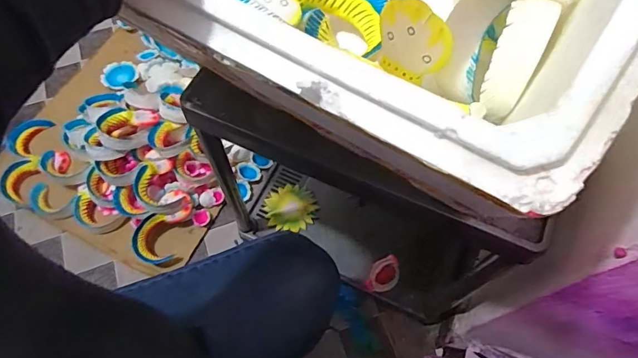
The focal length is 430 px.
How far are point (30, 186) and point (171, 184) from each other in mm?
366

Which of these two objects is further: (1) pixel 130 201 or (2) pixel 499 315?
(1) pixel 130 201

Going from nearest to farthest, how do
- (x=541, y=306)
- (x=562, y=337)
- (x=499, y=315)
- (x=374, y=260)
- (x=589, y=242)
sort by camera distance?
1. (x=589, y=242)
2. (x=541, y=306)
3. (x=562, y=337)
4. (x=499, y=315)
5. (x=374, y=260)

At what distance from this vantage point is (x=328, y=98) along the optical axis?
0.238m

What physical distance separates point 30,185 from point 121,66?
40.9cm

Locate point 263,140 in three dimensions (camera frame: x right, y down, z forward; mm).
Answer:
(-70, -48, 539)

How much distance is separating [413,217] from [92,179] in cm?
77.8

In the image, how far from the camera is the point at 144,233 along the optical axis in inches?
38.46

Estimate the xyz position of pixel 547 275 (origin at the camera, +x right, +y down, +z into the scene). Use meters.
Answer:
(0.261, 0.110, 0.490)

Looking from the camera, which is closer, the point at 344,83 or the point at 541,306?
the point at 344,83

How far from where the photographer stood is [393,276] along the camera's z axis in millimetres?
905

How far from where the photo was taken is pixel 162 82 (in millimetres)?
1174

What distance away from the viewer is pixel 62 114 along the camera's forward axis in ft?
3.945

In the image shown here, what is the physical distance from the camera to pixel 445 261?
89.1cm

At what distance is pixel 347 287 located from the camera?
3.038ft

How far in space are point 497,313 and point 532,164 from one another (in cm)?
51.6

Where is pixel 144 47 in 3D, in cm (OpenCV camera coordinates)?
(-53.0, -39.8, 129.3)

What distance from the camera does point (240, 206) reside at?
3.364 feet

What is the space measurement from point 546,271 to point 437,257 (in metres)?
0.413

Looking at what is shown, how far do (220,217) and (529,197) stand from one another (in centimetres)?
91.5

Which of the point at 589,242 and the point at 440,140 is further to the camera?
the point at 589,242

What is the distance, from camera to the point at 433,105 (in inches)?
8.51

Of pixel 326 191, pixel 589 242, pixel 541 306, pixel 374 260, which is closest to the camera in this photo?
pixel 589 242
